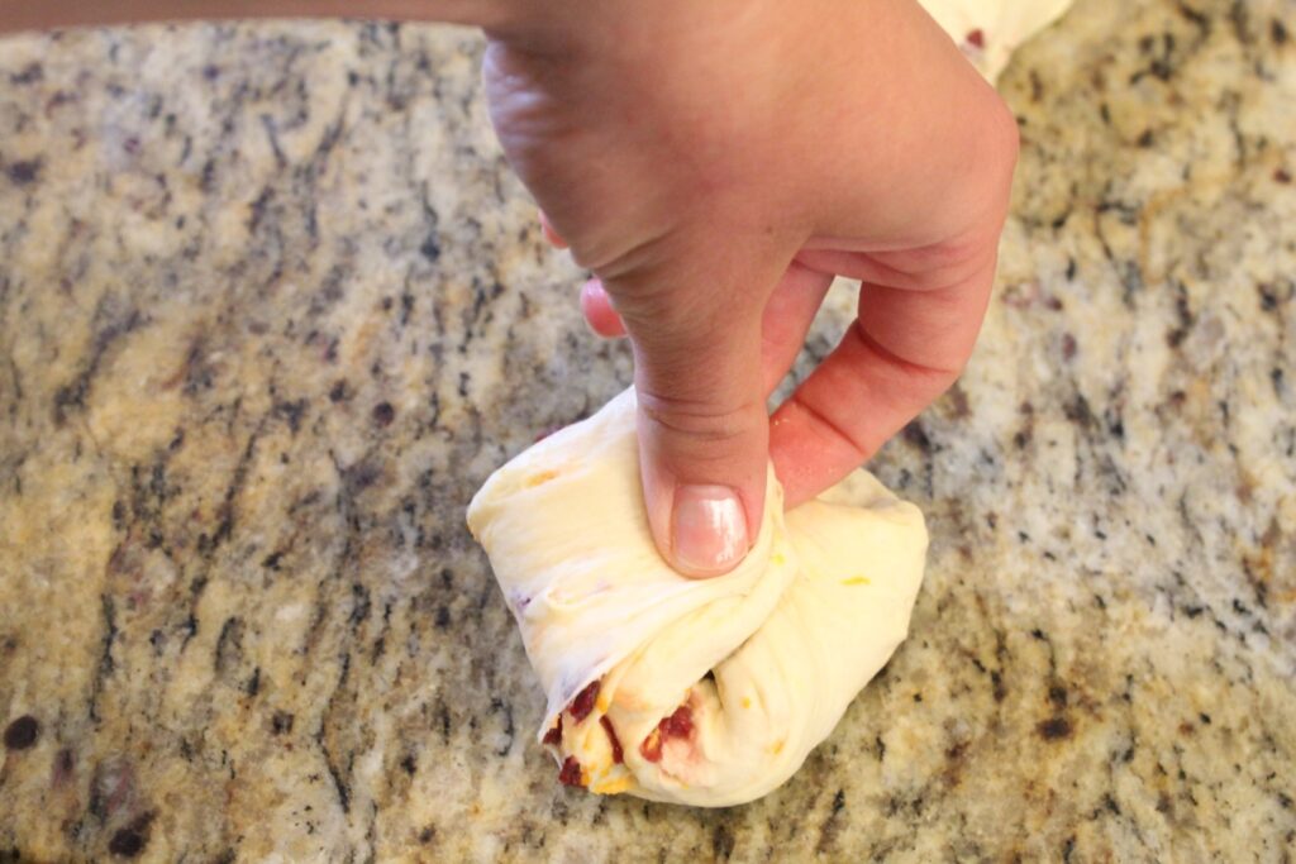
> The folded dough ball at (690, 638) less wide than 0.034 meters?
No
